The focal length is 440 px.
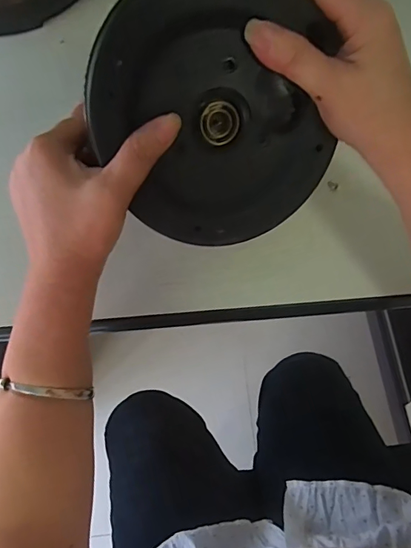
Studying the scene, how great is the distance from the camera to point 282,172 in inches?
11.67

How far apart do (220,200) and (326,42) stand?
106mm

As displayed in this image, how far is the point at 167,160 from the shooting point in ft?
0.91

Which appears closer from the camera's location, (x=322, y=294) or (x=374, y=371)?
(x=322, y=294)

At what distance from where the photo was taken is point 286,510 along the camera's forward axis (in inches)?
18.19

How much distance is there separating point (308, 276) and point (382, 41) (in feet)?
0.63

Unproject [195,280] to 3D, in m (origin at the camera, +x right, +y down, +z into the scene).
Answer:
(-0.008, 0.008, 0.397)

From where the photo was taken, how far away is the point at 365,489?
1.535 ft

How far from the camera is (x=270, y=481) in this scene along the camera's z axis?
1.805 ft

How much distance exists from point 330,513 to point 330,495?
2.0cm

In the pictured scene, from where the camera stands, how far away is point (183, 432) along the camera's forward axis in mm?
599

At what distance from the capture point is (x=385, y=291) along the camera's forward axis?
1.211ft

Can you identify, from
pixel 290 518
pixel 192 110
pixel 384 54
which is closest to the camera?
pixel 384 54

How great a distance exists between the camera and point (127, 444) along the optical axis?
566mm

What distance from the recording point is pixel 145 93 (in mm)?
262

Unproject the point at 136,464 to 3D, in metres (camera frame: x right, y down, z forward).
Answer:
(-0.089, 0.248, 0.546)

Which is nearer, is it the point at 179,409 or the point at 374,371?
the point at 179,409

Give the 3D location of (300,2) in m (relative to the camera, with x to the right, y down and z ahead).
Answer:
(0.052, -0.143, 0.255)

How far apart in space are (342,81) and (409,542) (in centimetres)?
41.3

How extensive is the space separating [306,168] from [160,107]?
0.325 feet

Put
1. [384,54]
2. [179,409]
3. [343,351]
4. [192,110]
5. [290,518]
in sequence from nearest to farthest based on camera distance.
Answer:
[384,54], [192,110], [290,518], [179,409], [343,351]

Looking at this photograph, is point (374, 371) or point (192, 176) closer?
point (192, 176)

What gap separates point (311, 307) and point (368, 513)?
9.82 inches
